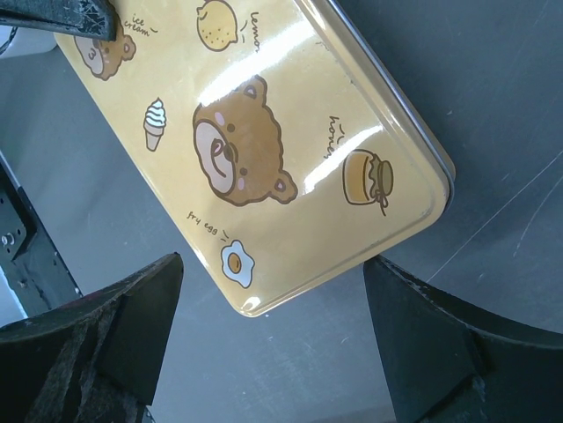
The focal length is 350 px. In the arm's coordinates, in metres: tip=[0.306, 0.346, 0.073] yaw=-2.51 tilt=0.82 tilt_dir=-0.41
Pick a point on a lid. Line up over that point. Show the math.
Lid: pixel (292, 165)
Where the gripper would land: (272, 261)
Gap right in the picture: about 0.011 m
Gap up in the picture: about 0.042 m
Picture right, in the arm's axes = (cos(yaw), sin(yaw)) = (cos(-2.51), sin(-2.51)) = (-0.807, -0.590)
Picture up, in the arm's axes = (-sin(yaw), cos(yaw)) = (0.590, -0.807)
Move = gap right * picture right + gap up * picture up = 0.011 * (-0.807, -0.590) + 0.042 * (0.590, -0.807) = (0.016, -0.040) m
Goal = tip + move = (0.306, 0.346) + (0.016, -0.040) = (0.322, 0.306) m
Distance to move = sqrt(0.016^2 + (-0.040)^2) = 0.043 m
Lined up before moving (within 0.02 m)? 0.043 >= 0.02, so no
